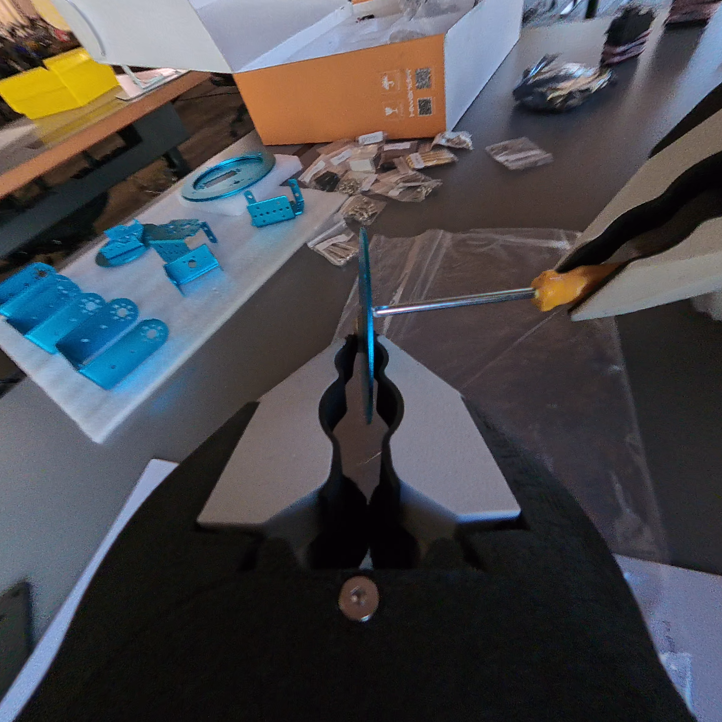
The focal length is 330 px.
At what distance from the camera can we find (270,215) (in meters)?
0.34

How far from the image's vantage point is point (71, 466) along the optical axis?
22.5 cm

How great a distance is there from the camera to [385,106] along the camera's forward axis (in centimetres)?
38.4

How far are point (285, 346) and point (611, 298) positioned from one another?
0.635 ft

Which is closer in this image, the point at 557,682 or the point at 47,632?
the point at 557,682

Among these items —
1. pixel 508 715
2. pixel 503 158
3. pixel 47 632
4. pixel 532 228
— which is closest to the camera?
pixel 508 715

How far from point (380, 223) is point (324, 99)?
0.735 ft

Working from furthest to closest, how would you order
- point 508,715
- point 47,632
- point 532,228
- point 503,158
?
point 503,158 > point 532,228 > point 47,632 > point 508,715

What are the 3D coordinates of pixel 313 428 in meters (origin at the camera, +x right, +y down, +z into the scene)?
(-0.012, 0.018, 0.086)

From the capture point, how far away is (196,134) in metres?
3.24

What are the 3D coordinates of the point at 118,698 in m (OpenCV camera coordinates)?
(-0.030, 0.042, 0.040)

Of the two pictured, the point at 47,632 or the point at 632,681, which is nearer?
the point at 632,681

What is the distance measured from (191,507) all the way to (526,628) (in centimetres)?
6.2

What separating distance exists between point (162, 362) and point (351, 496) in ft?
0.62

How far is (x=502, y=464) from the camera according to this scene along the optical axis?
75mm

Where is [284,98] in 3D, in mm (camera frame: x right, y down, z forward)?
(-97, -337, 435)

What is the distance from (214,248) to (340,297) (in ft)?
0.57

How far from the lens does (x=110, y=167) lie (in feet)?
3.14

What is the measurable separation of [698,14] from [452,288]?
0.51m

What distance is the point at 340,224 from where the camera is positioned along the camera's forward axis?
0.31 meters

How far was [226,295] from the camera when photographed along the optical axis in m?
0.29

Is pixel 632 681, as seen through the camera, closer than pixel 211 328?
Yes

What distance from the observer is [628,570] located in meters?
0.12
